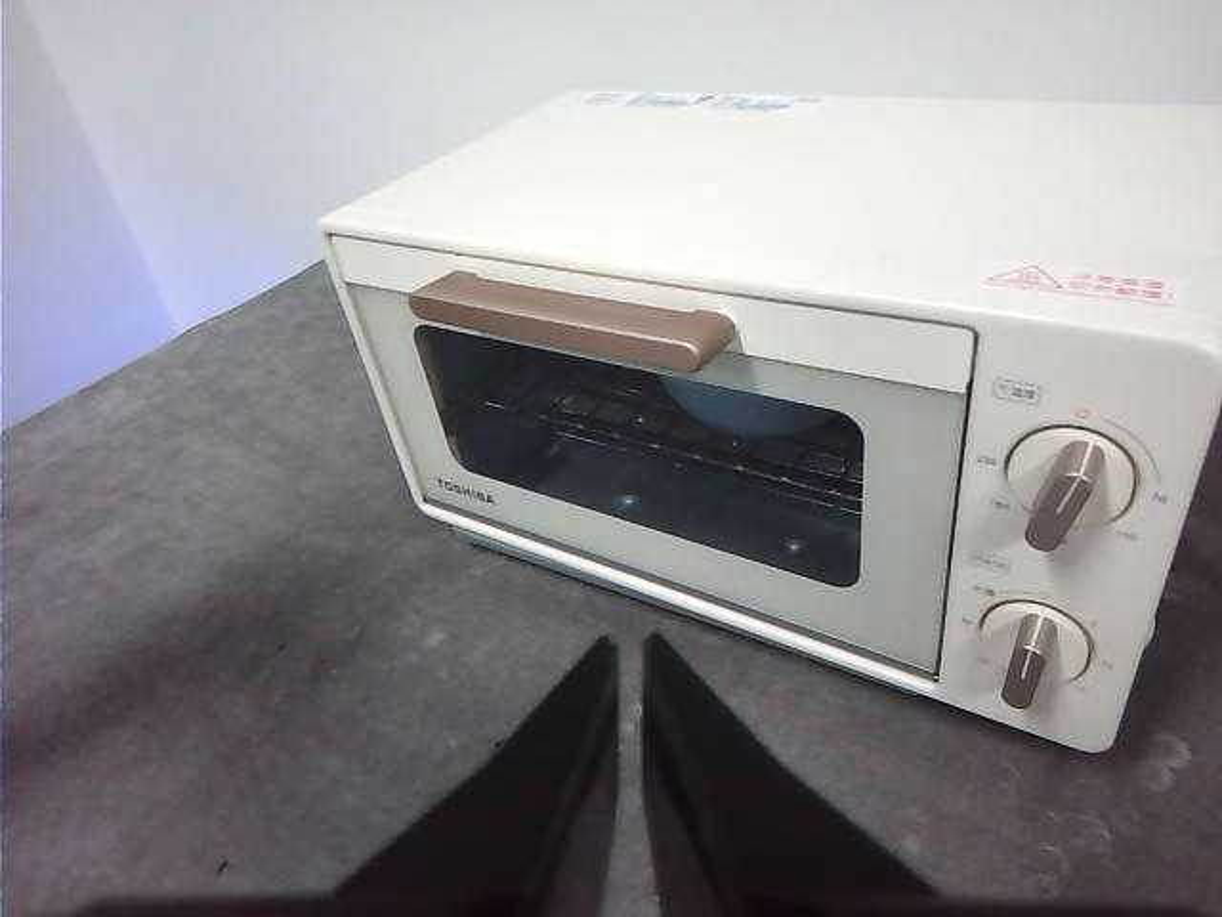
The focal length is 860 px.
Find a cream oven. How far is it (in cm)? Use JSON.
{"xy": [846, 381], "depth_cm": 29.2}
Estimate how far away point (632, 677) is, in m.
0.421
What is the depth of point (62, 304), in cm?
116.0
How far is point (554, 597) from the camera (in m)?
0.472
